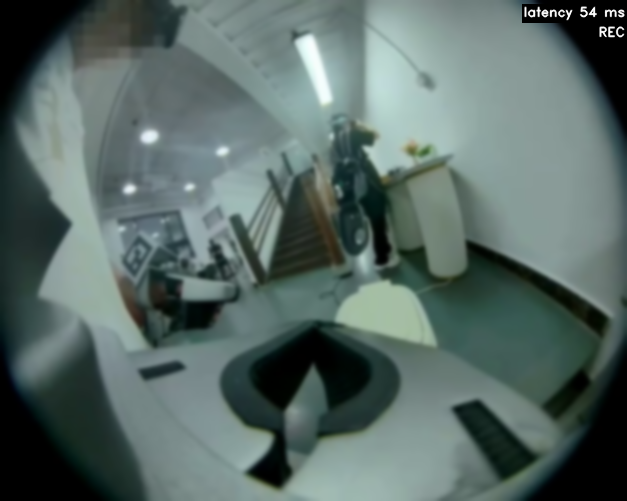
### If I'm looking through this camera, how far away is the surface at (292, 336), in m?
The camera is separated from the surface at (292, 336) by 0.08 metres.

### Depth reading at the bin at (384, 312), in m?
The bin at (384, 312) is at a depth of 0.32 metres.

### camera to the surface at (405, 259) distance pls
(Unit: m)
The camera depth at the surface at (405, 259) is 1.37 metres.

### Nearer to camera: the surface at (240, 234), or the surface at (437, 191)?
Looking at the surface at (240, 234) and the surface at (437, 191), what sits nearer the lens is the surface at (437, 191).

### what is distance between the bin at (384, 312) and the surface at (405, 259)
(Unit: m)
The estimated distance from the surface at (405, 259) to the bin at (384, 312) is 1.30 metres.

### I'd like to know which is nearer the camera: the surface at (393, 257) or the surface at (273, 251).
The nearer to the camera, of the surface at (393, 257) and the surface at (273, 251), is the surface at (393, 257).

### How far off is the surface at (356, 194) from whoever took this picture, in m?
In this image, the depth of the surface at (356, 194) is roughly 1.22 metres.

